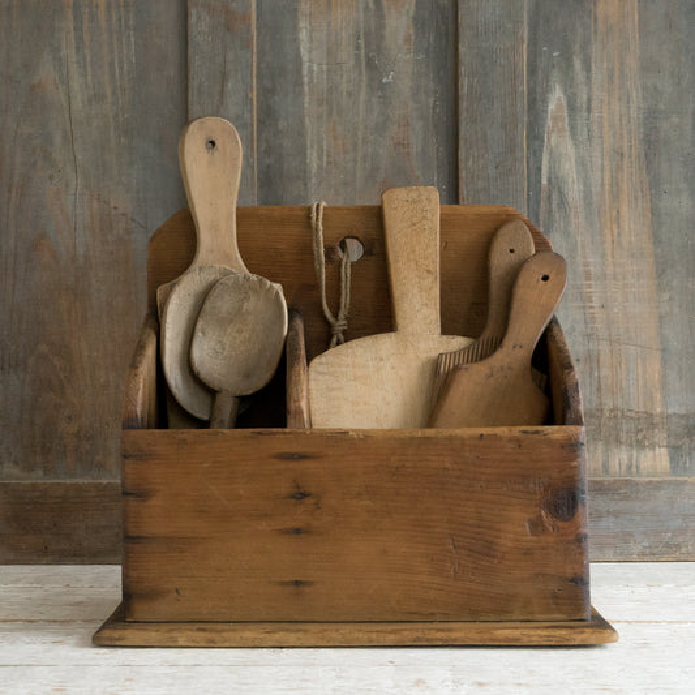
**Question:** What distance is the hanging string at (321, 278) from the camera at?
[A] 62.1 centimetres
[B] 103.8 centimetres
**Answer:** B

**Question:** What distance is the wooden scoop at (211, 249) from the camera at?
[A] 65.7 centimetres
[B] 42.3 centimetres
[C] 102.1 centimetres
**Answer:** C

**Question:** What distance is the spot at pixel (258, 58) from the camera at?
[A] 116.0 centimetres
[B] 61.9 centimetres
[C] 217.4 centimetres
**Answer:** A

